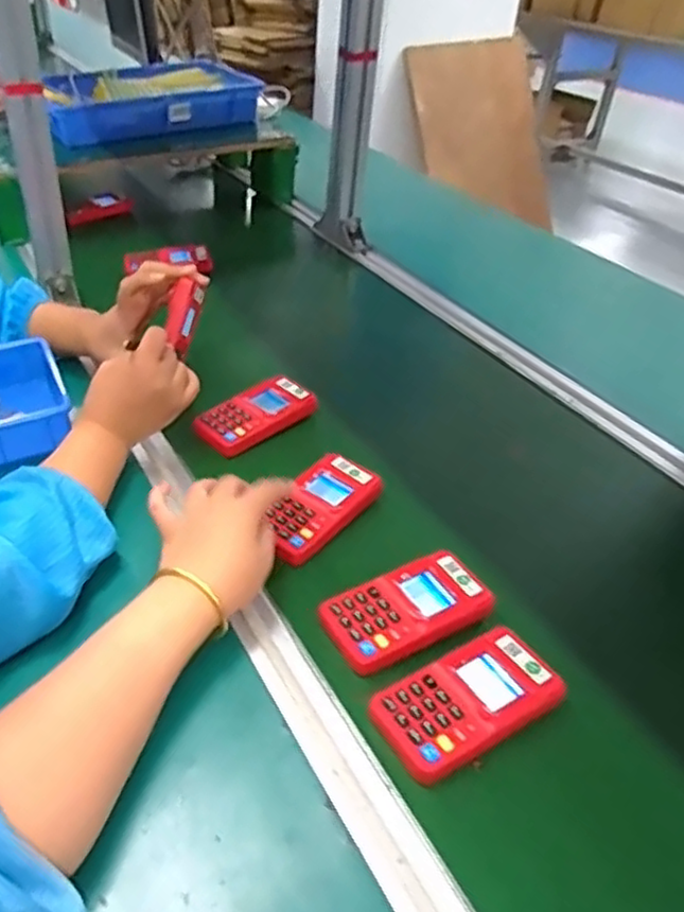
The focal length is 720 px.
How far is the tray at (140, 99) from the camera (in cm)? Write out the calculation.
Endpoints: (47, 112), (264, 87)
Physical size ≈ 36.9 cm
Apparent size = √((264 − 47)² + (112 − 87)²) = 218 px
Depth = focal length × physical size ÷ apparent size = 720 × 36.9 ÷ 218 = 121.9 cm
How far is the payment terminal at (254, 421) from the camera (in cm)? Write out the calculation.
Endpoints: (205, 442), (306, 388)
Physical size ≈ 11.6 cm
Apparent size = √((306 − 205)² + (442 − 388)²) = 115 px
Depth = focal length × physical size ÷ apparent size = 720 × 11.6 ÷ 115 = 72.6 cm
